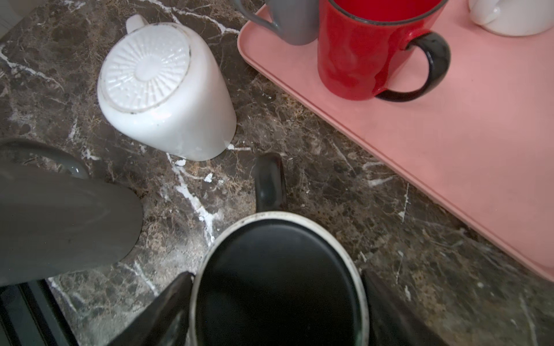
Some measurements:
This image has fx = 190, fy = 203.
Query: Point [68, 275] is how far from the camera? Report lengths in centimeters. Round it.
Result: ~20 centimeters
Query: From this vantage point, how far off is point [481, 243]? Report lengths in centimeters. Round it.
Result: ~16 centimeters
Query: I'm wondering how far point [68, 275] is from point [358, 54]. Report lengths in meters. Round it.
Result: ~0.34 meters
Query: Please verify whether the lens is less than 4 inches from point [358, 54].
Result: No
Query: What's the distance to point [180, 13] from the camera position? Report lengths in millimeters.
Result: ~277 millimeters
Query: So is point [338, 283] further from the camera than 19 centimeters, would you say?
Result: No
